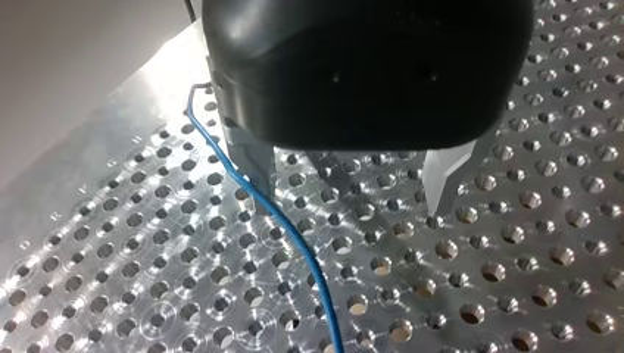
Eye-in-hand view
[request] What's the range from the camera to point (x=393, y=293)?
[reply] ~18.6 cm
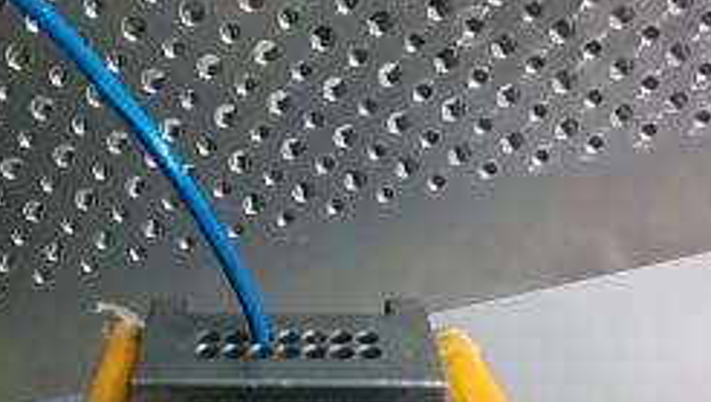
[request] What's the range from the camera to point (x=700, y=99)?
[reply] ~33.4 cm
